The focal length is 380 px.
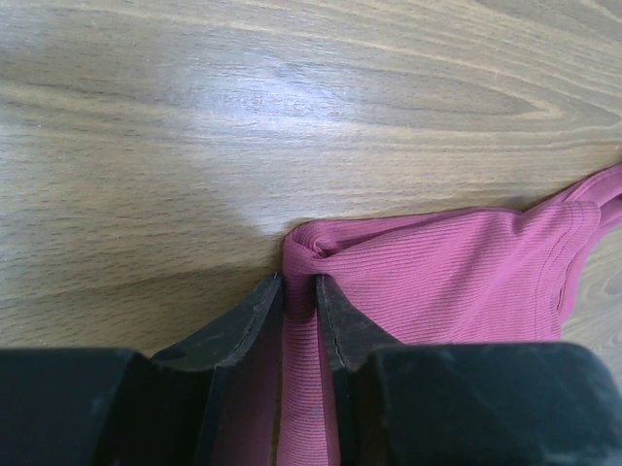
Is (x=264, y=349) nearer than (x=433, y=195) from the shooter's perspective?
Yes

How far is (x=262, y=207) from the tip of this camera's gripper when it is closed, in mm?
32

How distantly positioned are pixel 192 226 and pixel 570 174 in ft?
0.793

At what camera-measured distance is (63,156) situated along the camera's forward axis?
0.344ft

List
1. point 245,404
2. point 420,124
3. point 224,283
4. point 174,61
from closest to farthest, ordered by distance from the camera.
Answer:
point 245,404 < point 174,61 < point 224,283 < point 420,124

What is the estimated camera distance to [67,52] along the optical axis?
9.9 cm

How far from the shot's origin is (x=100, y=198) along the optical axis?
0.113 m

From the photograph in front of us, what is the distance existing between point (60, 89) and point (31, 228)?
3.9cm

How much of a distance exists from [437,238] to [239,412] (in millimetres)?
137

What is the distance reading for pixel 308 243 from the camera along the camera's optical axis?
149 millimetres

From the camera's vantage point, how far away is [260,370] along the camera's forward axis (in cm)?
8.6

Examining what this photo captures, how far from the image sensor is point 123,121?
0.110 meters

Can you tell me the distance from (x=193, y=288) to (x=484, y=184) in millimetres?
158

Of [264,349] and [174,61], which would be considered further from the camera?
[174,61]

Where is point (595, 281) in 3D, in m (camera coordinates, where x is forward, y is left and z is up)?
(0.315, -0.236, -0.036)

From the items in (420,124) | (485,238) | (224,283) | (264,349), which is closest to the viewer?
(264,349)

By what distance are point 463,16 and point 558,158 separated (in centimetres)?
12.1

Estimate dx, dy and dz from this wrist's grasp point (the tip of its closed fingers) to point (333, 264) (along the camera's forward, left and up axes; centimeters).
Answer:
(-0.1, -1.4, 0.6)

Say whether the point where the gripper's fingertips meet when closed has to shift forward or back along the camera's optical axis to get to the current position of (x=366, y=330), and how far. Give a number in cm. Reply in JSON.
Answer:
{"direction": "back", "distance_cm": 6.2}

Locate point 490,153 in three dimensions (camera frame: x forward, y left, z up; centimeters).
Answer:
(19.9, -9.3, 4.5)

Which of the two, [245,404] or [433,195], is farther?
[433,195]

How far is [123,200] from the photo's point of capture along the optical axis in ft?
0.381

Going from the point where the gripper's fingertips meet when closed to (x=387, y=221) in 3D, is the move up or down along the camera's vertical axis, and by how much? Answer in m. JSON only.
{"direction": "up", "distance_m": 0.024}

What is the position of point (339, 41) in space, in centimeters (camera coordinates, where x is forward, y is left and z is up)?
(13.7, -0.9, 7.2)

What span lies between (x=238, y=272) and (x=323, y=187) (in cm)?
4.7

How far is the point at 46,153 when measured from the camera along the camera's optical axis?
4.04 inches

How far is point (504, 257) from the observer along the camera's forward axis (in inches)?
7.84
